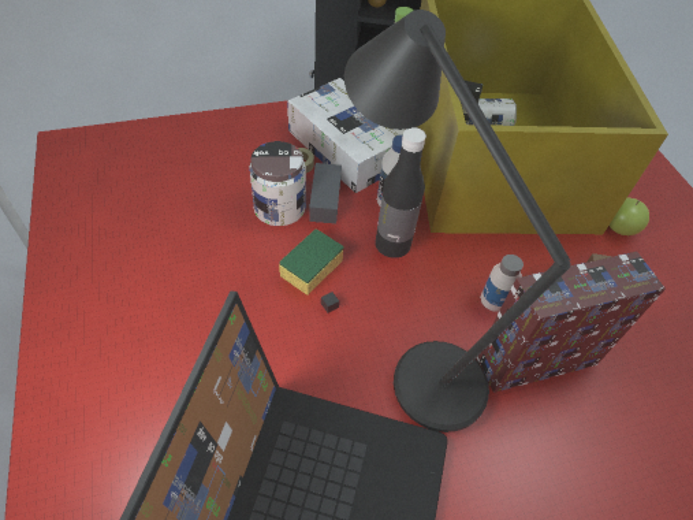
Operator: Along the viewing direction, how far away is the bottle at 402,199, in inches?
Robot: 31.5 in
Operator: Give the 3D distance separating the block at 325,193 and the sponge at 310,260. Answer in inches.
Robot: 5.7 in
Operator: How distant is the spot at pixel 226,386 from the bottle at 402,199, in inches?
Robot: 14.5 in
